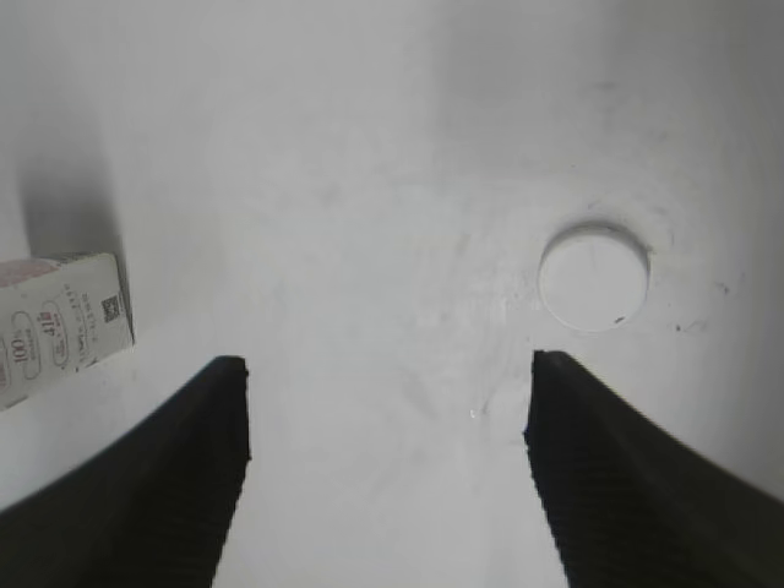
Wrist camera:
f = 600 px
Is the cap located at column 594, row 282 located on the left relative to the gripper in this image? Yes or no? Answer: no
How far does the cap located at column 594, row 282 lie from the point of view of this shot? Answer in a sentence. Answer: It's 9.3 inches away.
